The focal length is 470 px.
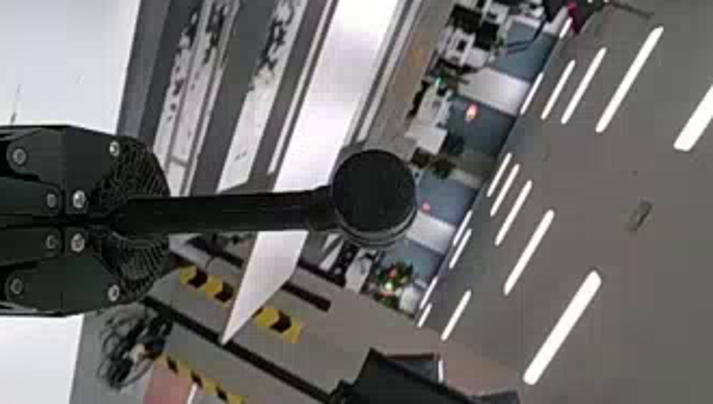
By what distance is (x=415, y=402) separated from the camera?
1.788 m

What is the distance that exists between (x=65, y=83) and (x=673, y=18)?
6.596 metres

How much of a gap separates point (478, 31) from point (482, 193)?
15.468ft

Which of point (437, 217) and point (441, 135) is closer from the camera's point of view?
point (441, 135)

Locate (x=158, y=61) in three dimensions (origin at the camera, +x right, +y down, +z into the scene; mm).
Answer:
(-753, -535, 1739)

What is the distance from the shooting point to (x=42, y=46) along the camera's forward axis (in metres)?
0.396

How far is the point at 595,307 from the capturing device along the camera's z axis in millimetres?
3891

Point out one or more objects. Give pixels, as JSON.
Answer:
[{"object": "hammer", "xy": [374, 197]}]

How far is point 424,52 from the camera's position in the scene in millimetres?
7295

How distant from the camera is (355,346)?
2702 mm

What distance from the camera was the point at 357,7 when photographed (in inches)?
48.11

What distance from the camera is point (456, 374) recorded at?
289.8 cm

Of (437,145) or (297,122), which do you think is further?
(437,145)

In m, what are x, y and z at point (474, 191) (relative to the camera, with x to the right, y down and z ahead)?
(3.128, -0.278, 12.939)

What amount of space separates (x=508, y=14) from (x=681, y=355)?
8.406 meters

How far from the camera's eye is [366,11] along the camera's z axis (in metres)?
1.298

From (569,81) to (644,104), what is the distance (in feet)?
16.130

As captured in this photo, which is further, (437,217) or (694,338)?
(437,217)
